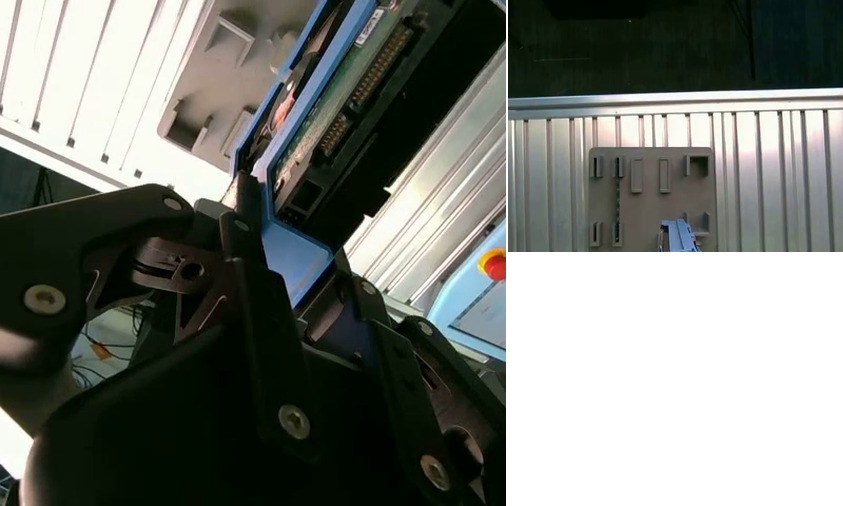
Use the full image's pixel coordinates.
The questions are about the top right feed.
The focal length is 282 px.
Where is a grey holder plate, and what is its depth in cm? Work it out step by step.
Pixel: (651, 206)
Opposite edges: (587, 214), (716, 210)
Size in pixels = sqrt((716 - 587)^2 + (214 - 210)^2) = 129 px
Actual size: about 21.4 cm
Distance from the camera = focal length * actual size / size in pixels = 282 * 21.4 / 129 = 46.8 cm
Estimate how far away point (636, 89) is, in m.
1.293
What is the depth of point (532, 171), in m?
0.474
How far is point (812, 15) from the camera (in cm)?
132.2
